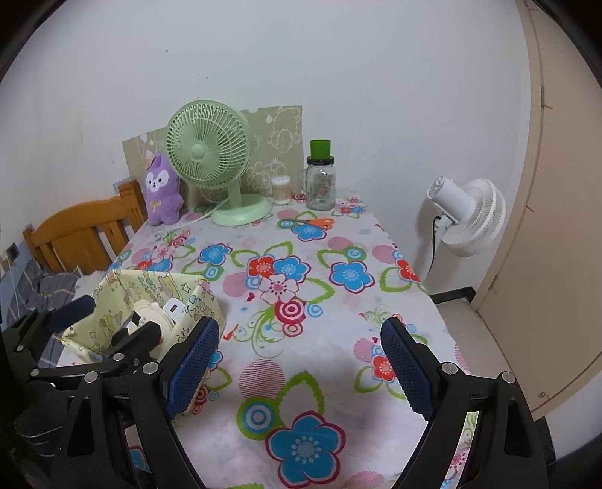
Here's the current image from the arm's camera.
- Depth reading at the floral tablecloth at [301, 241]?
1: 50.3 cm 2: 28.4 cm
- 1
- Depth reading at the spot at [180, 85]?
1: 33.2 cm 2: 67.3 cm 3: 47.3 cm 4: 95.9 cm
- 3
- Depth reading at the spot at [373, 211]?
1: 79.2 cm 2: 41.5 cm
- 1
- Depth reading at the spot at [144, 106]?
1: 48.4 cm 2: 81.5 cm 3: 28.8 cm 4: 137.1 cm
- 1
